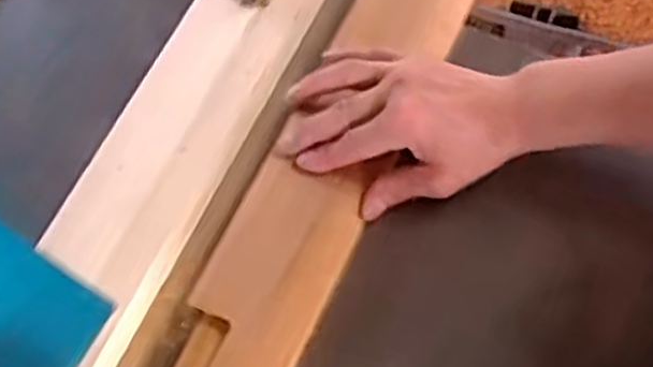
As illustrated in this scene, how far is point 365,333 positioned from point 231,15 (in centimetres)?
26.9

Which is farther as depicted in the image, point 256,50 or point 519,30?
point 519,30

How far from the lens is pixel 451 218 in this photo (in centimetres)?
55.0

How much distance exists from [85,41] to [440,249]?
342 millimetres

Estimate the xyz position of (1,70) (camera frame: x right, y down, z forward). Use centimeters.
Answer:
(-26.3, -9.3, 70.6)

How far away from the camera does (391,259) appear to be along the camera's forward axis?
0.548 metres

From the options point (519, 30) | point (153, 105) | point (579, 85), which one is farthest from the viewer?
point (519, 30)

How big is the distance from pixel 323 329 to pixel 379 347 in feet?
0.125

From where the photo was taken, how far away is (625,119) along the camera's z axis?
49.6cm

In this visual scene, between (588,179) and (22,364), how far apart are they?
39.7 cm

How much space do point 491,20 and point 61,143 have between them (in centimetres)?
104.7

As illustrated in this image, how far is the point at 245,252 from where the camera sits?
559 mm

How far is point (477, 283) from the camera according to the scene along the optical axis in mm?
540

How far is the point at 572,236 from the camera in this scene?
53.7cm

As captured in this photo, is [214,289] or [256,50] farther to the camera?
[256,50]

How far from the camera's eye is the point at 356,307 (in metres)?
0.541

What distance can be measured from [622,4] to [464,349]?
3.683ft

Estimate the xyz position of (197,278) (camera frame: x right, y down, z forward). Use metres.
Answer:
(-0.086, 0.064, 0.564)

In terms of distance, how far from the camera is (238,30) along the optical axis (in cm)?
64.4

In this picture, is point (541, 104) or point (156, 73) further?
point (156, 73)

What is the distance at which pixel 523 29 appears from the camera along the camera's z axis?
4.908 feet

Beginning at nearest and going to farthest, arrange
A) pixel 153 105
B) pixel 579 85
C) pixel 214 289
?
pixel 579 85, pixel 214 289, pixel 153 105

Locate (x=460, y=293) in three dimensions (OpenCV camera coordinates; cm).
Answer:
(9.0, 7.4, 54.1)
